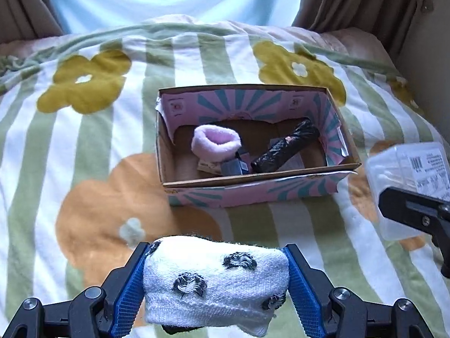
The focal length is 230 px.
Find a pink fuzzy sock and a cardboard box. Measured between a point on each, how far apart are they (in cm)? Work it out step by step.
Pink fuzzy sock: at (213, 144), depth ≈ 35.5 cm
Cardboard box: at (261, 113), depth ≈ 43.0 cm
Gap in the image plane ≈ 11.9 cm
Depth gap = 43.0 - 35.5 = 7.5 cm
Total distance = √(gap in the image plane² + depth gap²) = √(11.9² + 7.5²) = 14.1 cm
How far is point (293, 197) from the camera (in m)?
0.40
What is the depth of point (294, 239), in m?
0.37
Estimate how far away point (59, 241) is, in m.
0.31
